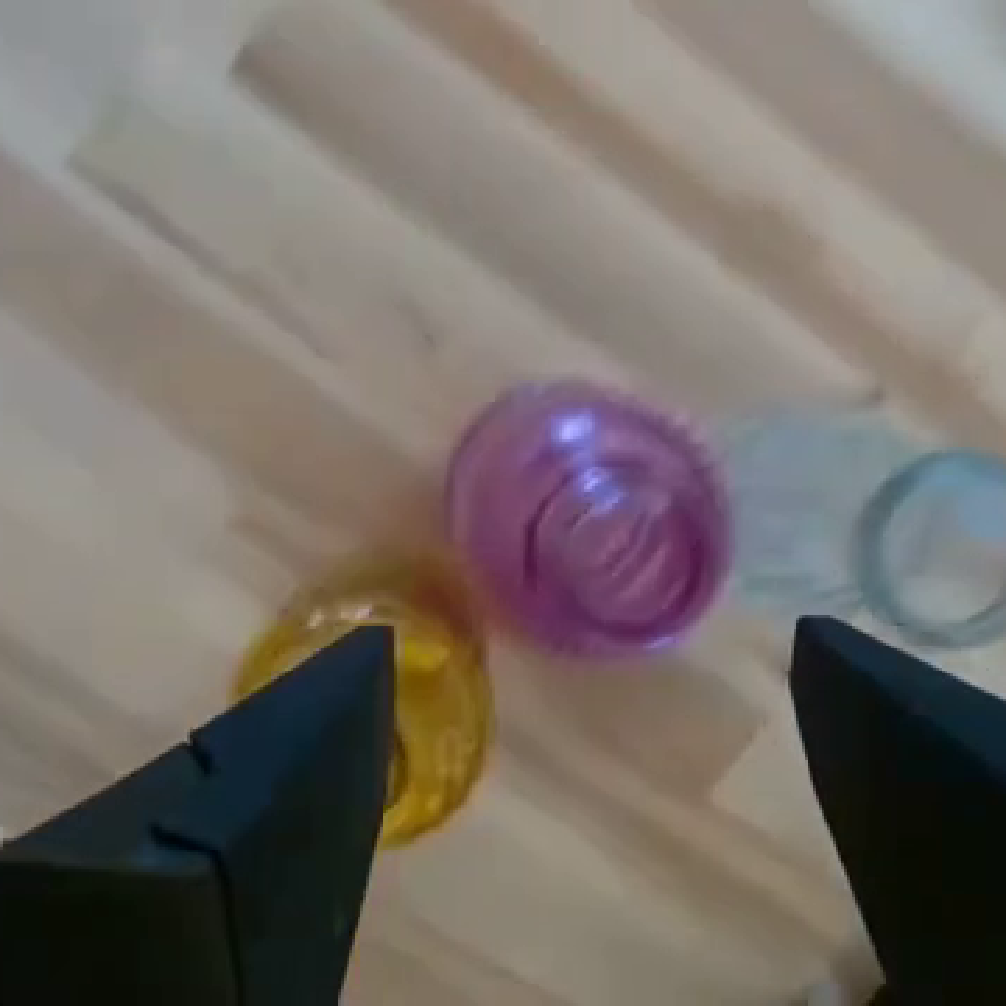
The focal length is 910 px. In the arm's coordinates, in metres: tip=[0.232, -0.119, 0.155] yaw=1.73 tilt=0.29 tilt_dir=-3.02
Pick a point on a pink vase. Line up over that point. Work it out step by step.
Pink vase: pixel (585, 521)
Spot straight below the gripper: (562, 577)
Gap right in the picture ≈ 0.005 m
Gap up in the picture ≈ 0.010 m
Picture right, in the arm's axes = (cos(yaw), sin(yaw)) = (cos(1.73), sin(1.73)) = (-0.159, 0.987)
Picture up, in the arm's axes = (-sin(yaw), cos(yaw)) = (-0.987, -0.159)
Move = gap right × picture right + gap up × picture up = 0.005 × (-0.159, 0.987) + 0.010 × (-0.987, -0.159) = (-0.011, 0.003) m
New position = tip + move = (0.232, -0.119) + (-0.011, 0.003) = (0.221, -0.116) m
Distance to move = √((-0.011)² + 0.003²) = 0.011 m
Lined up to begin with (within 0.02 m)? 0.011 < 0.02, so yes
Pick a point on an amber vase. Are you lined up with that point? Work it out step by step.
Amber vase: pixel (434, 716)
Spot straight below the gripper: (562, 577)
Gap right in the picture ≈ -0.026 m
Gap up in the picture ≈ -0.035 m
Picture right, in the arm's axes = (cos(yaw), sin(yaw)) = (cos(1.73), sin(1.73)) = (-0.159, 0.987)
Picture up, in the arm's axes = (-sin(yaw), cos(yaw)) = (-0.987, -0.159)
Move = gap right × picture right + gap up × picture up = -0.026 × (-0.159, 0.987) + (-0.035) × (-0.987, -0.159) = (0.039, -0.020) m
New position = tip + move = (0.232, -0.119) + (0.039, -0.020) = (0.271, -0.139) m
Distance to move = √(0.039² + (-0.020)²) = 0.044 m
Lined up (within 0.02 m)? 0.044 ≥ 0.02, so no
